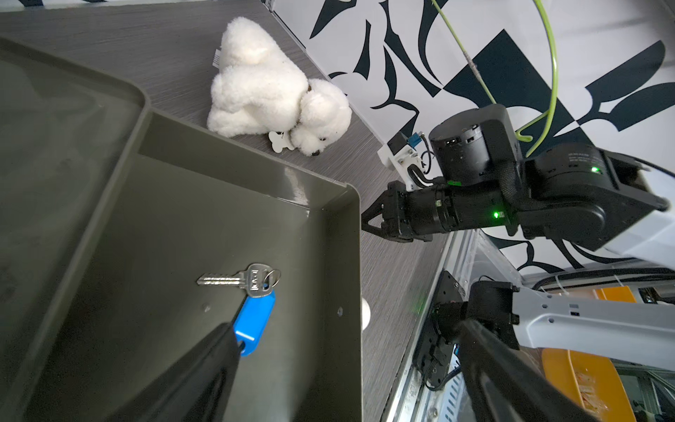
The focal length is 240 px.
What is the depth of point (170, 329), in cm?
15.1
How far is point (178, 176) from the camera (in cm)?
18.3
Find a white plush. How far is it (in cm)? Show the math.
Pixel: (265, 98)
Edges: (218, 73), (348, 103)
Apparent size = sqrt((348 - 218)**2 + (103 - 73)**2) = 133 px
Real size ~ 20.1 cm
Depth = focal length * real size / apparent size = 240 * 20.1 / 133 = 36.3 cm
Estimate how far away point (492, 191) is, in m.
0.231
